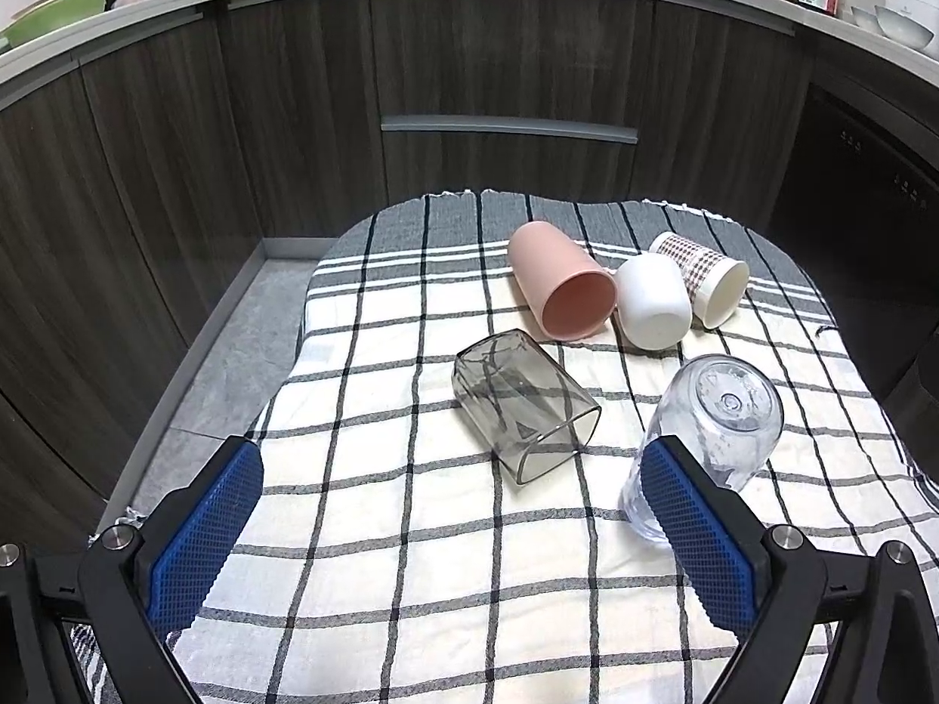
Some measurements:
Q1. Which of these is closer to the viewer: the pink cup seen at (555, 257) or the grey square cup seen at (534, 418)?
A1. grey square cup

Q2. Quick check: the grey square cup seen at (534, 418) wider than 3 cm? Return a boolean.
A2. True

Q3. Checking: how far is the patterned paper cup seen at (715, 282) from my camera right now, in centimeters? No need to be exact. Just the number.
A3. 37

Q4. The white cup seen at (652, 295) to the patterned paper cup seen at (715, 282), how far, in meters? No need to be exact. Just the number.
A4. 0.07

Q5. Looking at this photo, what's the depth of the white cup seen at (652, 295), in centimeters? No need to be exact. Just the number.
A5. 36

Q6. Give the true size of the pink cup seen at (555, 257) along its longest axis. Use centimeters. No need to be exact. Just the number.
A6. 12

